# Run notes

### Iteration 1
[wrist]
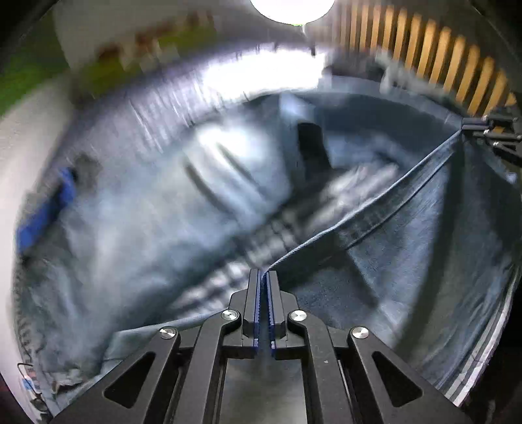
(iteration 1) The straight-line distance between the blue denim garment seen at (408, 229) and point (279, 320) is 178 millimetres.

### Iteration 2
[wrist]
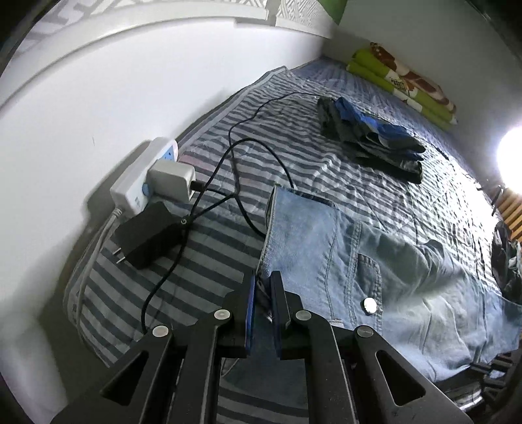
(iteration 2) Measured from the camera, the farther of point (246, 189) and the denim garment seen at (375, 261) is point (246, 189).
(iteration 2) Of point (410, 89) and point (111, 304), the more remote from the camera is point (410, 89).
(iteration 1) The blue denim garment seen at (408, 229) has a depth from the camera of 171 millimetres.
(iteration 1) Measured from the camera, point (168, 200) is 222 millimetres away.
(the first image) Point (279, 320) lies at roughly 73 millimetres from the camera.
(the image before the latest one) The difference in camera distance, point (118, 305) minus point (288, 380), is 27 millimetres.
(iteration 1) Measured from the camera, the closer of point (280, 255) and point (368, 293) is point (368, 293).
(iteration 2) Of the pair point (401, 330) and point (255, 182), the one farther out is point (255, 182).
